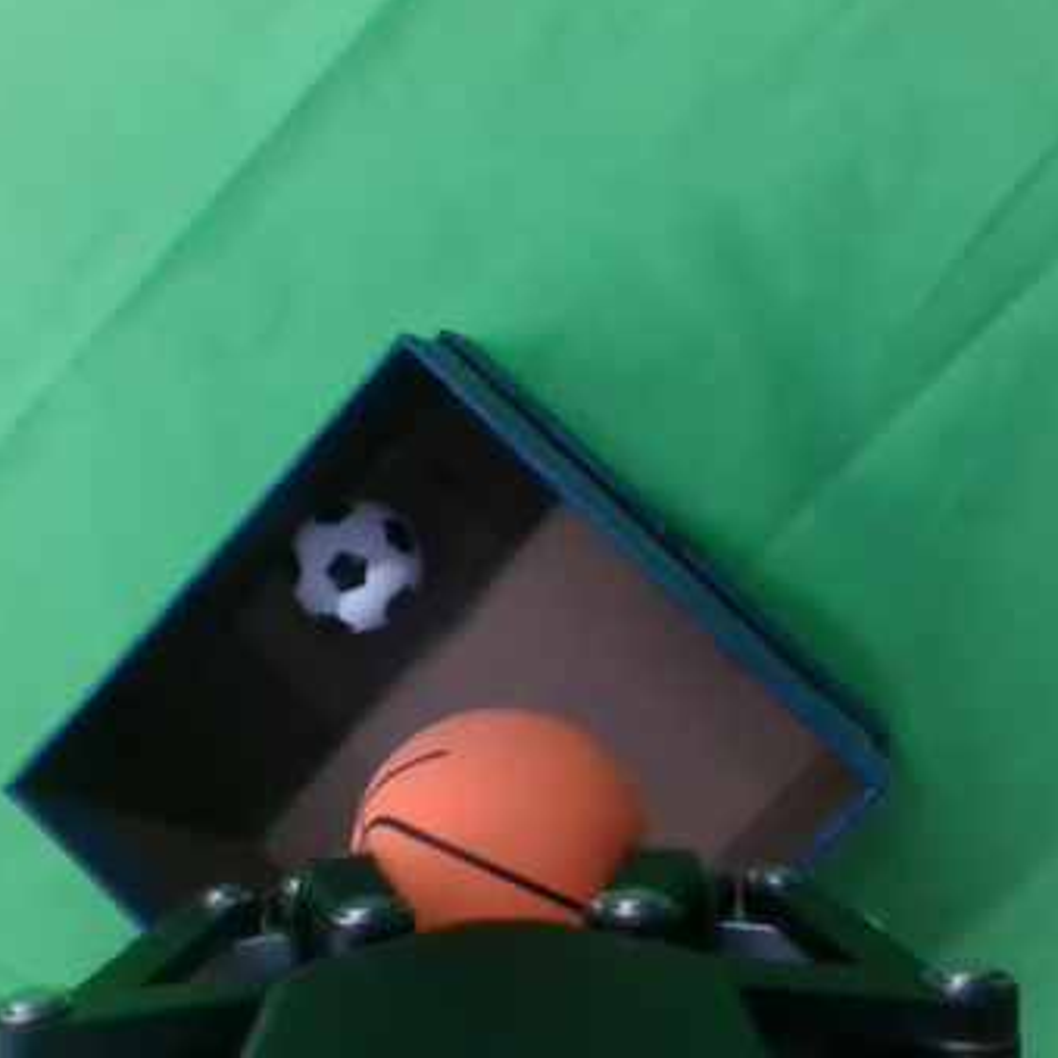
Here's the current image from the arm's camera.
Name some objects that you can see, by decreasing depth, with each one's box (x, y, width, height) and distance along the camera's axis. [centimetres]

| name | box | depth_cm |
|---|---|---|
| dark blue box | [6, 334, 883, 593] | 39.8 |
| small soccer ball | [293, 502, 128, 132] | 36.3 |

